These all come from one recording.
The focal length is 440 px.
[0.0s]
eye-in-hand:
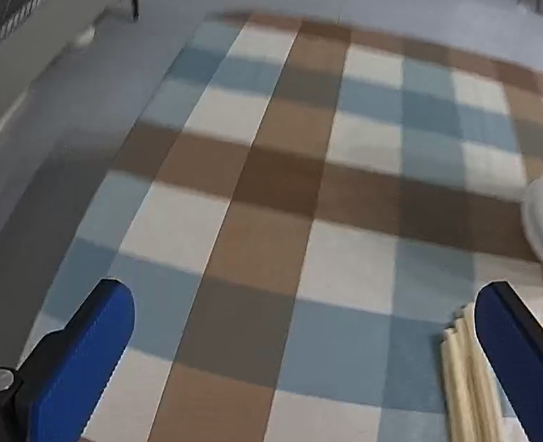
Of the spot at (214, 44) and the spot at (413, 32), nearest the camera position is the spot at (214, 44).
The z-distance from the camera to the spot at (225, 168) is 0.34 metres.
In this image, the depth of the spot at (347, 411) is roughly 0.24 metres.
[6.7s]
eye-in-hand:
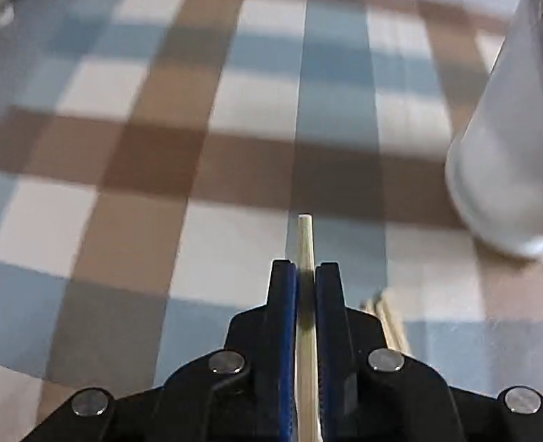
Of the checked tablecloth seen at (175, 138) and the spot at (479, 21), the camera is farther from the spot at (479, 21).
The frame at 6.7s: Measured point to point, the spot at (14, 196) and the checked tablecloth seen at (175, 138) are 0.12 metres apart.
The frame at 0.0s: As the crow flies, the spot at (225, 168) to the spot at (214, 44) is 0.18 metres.
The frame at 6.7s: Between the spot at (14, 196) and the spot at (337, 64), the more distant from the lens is the spot at (337, 64).
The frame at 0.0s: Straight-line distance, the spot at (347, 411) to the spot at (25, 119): 0.91 metres.
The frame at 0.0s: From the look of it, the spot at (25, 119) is 0.84 metres from the camera.
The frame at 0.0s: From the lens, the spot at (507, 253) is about 0.31 metres away.
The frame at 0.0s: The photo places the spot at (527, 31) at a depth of 1.32 metres.
